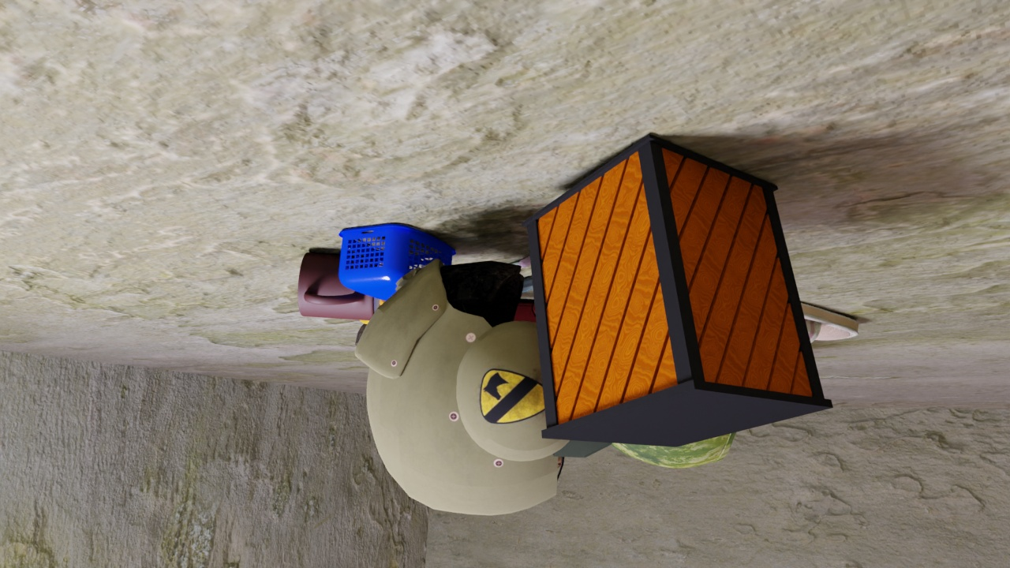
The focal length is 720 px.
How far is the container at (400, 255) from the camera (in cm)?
75.4
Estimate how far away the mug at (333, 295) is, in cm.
81.0
